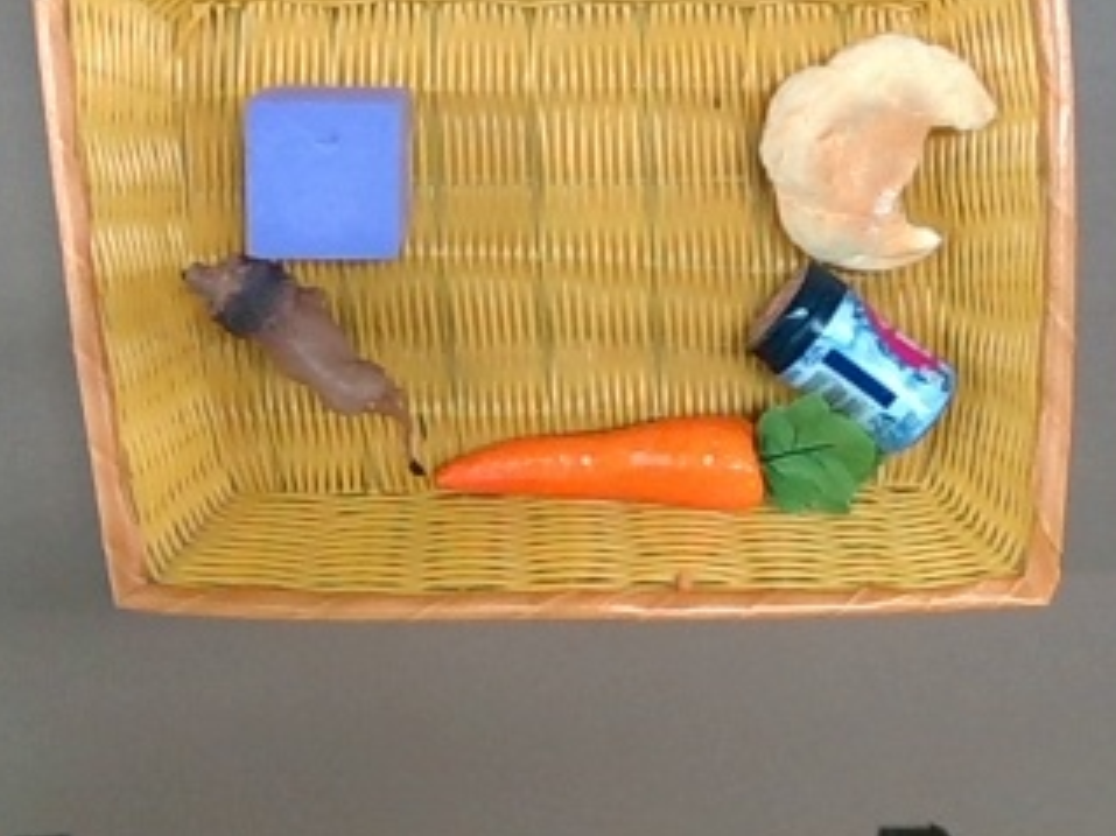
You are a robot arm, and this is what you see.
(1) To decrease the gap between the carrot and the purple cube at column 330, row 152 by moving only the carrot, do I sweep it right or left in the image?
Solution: Left
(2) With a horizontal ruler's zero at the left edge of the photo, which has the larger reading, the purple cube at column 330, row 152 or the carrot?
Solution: The carrot
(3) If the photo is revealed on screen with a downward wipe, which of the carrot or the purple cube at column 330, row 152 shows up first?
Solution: The purple cube
